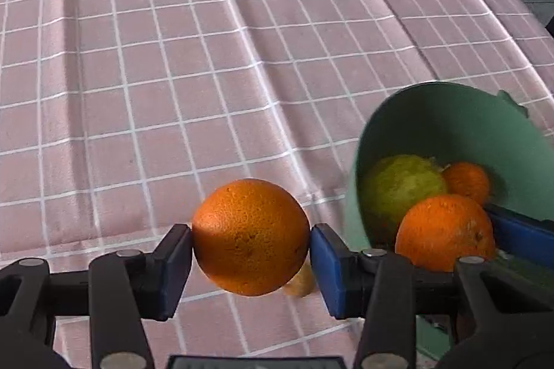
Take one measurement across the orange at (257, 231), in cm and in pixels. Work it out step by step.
Physical span: about 3.9 cm
Opposite edges: (203, 272), (297, 202)
Apparent span = sqrt((297 - 203)^2 + (272 - 202)^2) = 117 px
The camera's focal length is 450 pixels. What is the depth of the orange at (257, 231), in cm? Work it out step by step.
Depth = focal length * physical span / apparent span = 450 * 3.9 / 117 = 15.0 cm
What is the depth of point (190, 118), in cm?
36.0
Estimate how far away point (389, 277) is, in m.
0.09
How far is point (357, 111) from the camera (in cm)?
39.2
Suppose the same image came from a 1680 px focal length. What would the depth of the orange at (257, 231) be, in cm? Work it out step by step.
Depth = focal length * physical span / apparent span = 1680 * 3.9 / 117 = 56.0 cm
